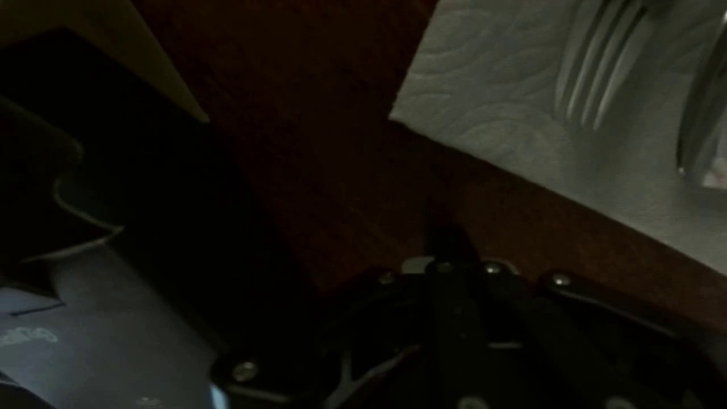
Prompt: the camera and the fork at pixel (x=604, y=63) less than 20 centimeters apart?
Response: yes

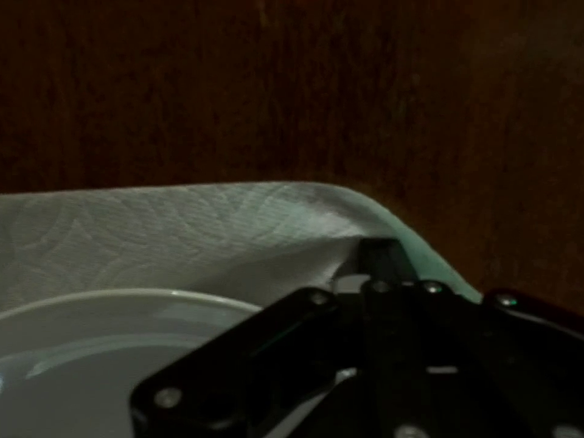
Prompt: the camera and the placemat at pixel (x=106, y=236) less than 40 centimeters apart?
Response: yes

